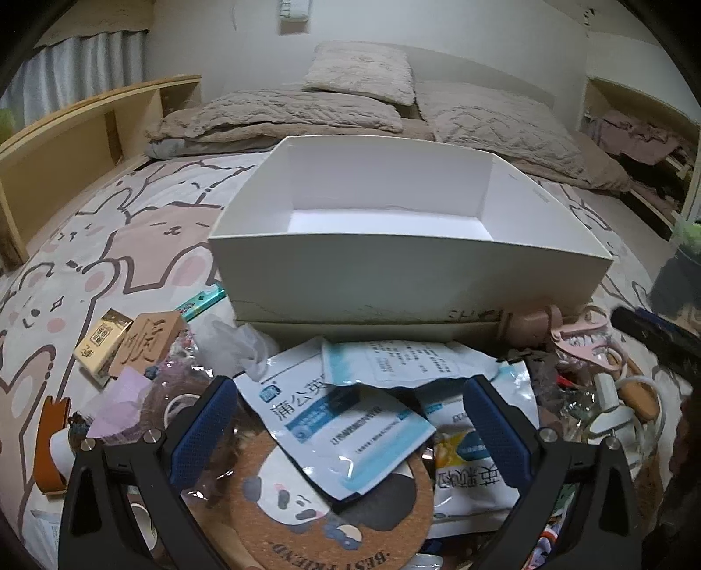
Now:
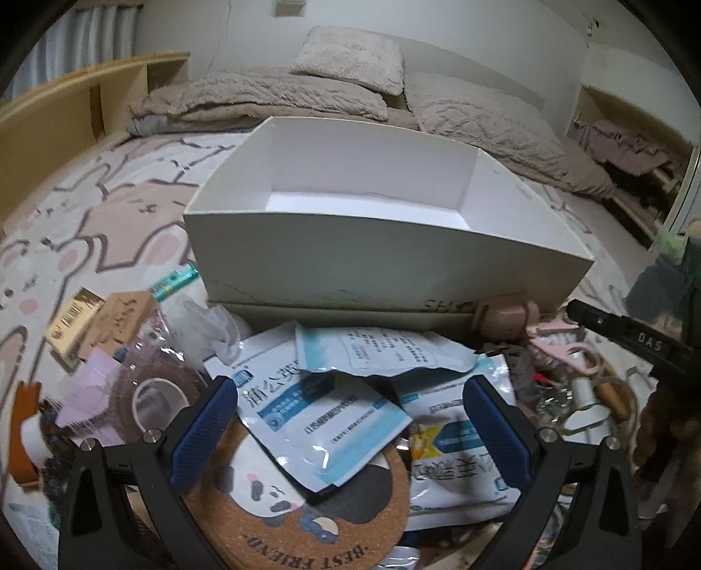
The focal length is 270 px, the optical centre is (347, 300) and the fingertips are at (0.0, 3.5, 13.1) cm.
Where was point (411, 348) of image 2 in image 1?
[435, 359]
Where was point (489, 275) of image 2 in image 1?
[509, 282]
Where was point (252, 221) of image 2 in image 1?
[275, 243]
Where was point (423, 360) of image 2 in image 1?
[446, 370]
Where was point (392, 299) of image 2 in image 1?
[415, 311]
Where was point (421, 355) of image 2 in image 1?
[444, 366]
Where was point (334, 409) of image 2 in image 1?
[359, 421]
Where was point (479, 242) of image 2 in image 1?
[497, 250]
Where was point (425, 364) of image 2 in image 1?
[448, 374]
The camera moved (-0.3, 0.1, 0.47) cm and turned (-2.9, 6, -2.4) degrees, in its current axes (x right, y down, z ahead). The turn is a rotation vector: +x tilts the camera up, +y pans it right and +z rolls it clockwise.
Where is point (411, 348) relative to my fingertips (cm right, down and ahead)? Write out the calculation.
Match in image 1: (435, 359)
Lens distortion: small
Without the rotation = (435, 359) rotated by (2.9, -6, 2.4) degrees = (402, 346)
Parallax in x = 402 − 411 = -9 px, too small to triangulate
Depth ≈ 14.3 cm
Right of the camera = (x − centre x) × depth / focal length = (411 − 347) × 14.3 / 270 = 3.4 cm
Down from the camera = (y − centre y) × depth / focal length = (348 − 300) × 14.3 / 270 = 2.5 cm
Offset = (right, down, depth) − fingertips = (3.4, 2.5, 14.3) − (0.0, 3.5, 13.1) = (3.4, -1.0, 1.2) cm
Between the fingers? maybe
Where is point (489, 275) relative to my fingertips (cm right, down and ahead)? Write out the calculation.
Match in image 1: (509, 282)
Lens distortion: too large to triangulate
Depth ≈ 16.1 cm
Right of the camera ≈ 9.4 cm
Down from the camera ≈ -1.7 cm
Offset = (right, down, depth) − fingertips = (9.4, -1.7, 16.1) − (0.0, 3.5, 13.1) = (9.4, -5.2, 3.0) cm
Between the fingers? no
